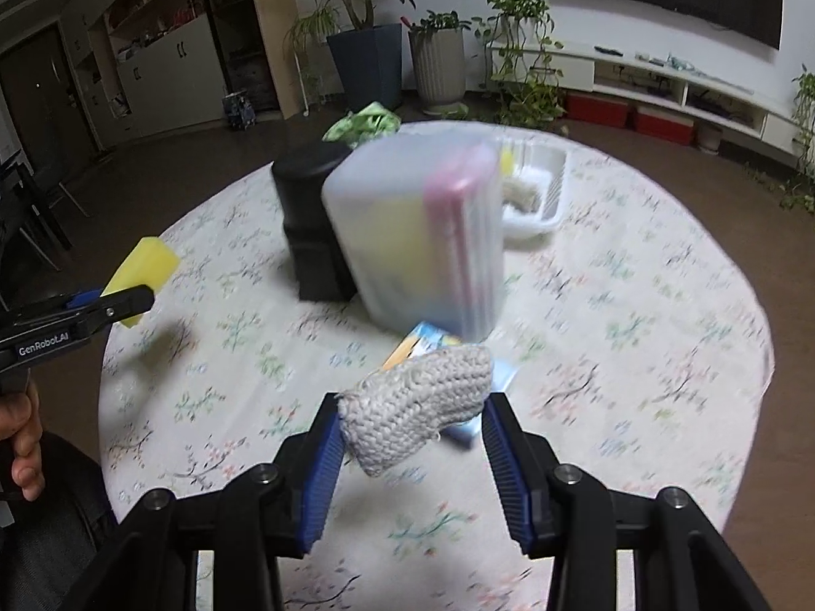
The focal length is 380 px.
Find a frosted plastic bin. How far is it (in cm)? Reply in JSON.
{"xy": [414, 203], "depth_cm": 19.9}
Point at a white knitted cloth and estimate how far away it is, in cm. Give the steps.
Location: (397, 409)
Edge pixels: (347, 441), (489, 354)
Apparent size = √((489 - 347)² + (441 - 354)²) = 167 px
True size ≈ 5.1 cm
Depth = focal length × true size / apparent size = 380 × 5.1 / 167 = 11.6 cm
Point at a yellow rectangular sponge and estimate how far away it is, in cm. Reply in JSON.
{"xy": [151, 262], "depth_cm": 21.5}
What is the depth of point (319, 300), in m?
0.318
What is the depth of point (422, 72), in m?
1.680
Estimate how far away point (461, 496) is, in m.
0.197
